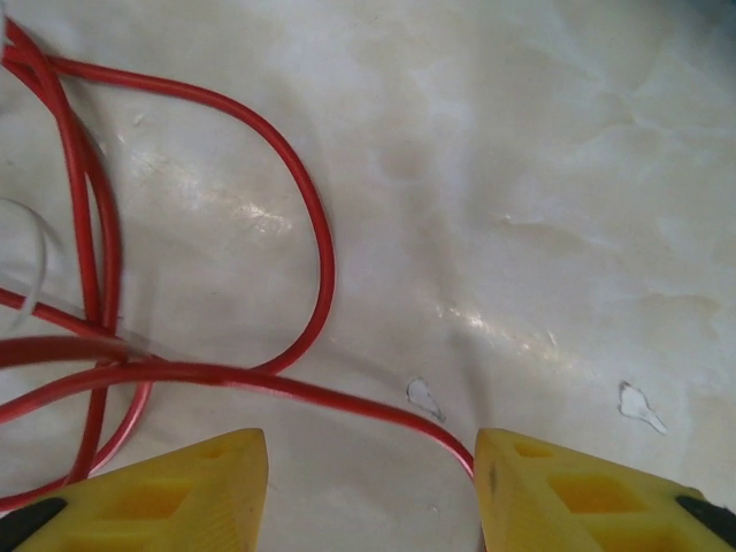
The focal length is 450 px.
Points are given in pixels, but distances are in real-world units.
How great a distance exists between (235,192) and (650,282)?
0.099 meters

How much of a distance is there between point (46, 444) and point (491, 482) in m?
0.102

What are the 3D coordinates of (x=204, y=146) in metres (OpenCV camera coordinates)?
(-0.037, -0.030, 0.102)

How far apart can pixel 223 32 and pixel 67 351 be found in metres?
0.080

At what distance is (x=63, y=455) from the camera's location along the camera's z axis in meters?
0.106

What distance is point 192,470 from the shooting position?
0.238 feet

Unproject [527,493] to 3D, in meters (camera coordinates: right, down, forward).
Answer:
(0.024, 0.032, 0.067)

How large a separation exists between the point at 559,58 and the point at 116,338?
120 millimetres

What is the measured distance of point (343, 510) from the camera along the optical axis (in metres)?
0.109

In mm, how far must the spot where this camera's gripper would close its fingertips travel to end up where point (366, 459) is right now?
17

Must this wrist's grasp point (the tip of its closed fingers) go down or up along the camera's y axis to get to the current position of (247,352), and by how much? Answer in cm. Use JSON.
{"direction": "up", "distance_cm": 1.9}

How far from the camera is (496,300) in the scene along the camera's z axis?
0.347 ft

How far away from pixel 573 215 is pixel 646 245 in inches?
0.76

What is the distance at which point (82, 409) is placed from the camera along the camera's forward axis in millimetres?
106

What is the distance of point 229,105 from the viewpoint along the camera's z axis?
0.100 meters

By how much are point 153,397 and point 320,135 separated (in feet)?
0.237

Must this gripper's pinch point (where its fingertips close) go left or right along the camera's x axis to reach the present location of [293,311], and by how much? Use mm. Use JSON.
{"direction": "left", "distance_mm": 18}

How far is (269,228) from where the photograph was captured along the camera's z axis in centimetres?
10.3

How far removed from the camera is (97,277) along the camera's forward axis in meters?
0.103

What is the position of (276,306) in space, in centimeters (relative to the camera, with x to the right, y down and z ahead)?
(-2.1, 0.6, 10.5)

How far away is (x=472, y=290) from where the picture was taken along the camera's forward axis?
106mm

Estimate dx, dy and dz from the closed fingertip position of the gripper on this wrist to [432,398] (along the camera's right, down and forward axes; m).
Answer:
(0.015, -0.007, 0.014)
